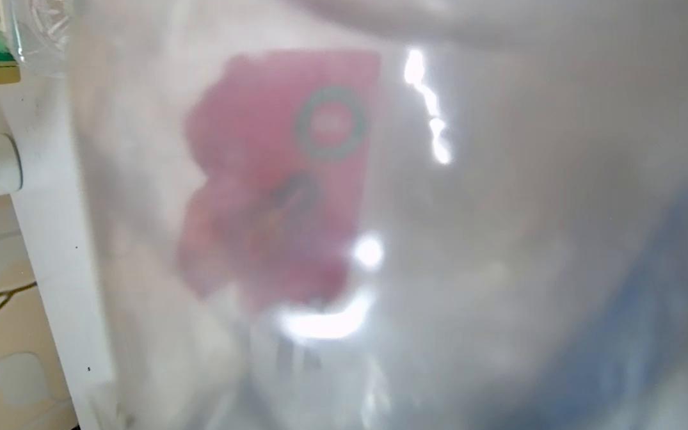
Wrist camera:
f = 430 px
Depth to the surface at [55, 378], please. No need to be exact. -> From the lens, the surface at [55, 378] is about 582 millimetres away.
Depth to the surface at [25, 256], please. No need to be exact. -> From the lens, the surface at [25, 256] is about 588 millimetres away.
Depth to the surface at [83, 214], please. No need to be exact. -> From the lens, the surface at [83, 214] is about 367 millimetres away.
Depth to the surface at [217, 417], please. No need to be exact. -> From the lens, the surface at [217, 417] is about 229 millimetres away.
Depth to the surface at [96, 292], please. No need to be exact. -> From the lens, the surface at [96, 292] is about 388 millimetres away.
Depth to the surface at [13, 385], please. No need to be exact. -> From the lens, the surface at [13, 385] is about 553 millimetres away.
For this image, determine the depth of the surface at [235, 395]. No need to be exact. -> The depth of the surface at [235, 395] is 231 millimetres.
